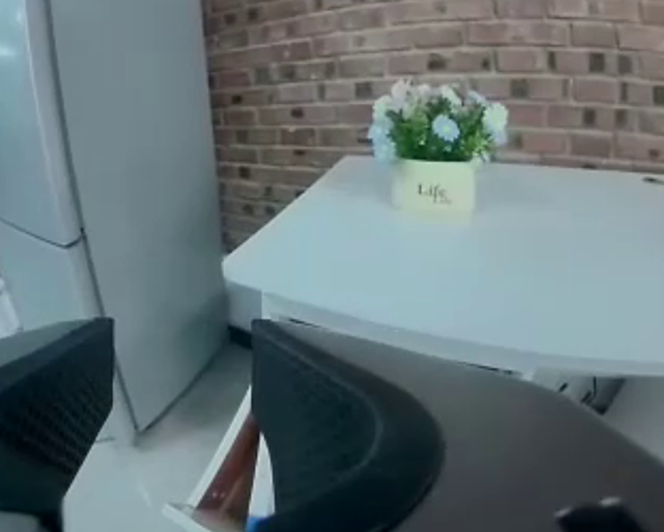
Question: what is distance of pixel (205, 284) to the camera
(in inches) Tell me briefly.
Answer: Pixel (205, 284) appears at a camera distance of 38.3 in.

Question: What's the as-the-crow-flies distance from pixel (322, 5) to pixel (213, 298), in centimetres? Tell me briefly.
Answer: The distance of pixel (322, 5) from pixel (213, 298) is about 93.8 cm.

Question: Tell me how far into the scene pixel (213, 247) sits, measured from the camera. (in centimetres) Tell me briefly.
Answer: Pixel (213, 247) has a depth from the camera of 97.1 cm.

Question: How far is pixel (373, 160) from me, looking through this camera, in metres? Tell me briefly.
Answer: Seen from the camera, pixel (373, 160) lies at a depth of 0.796 m.

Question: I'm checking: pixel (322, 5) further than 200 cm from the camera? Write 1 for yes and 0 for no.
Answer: 0

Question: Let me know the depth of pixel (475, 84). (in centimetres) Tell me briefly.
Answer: Seen from the camera, pixel (475, 84) lies at a depth of 69.9 cm.

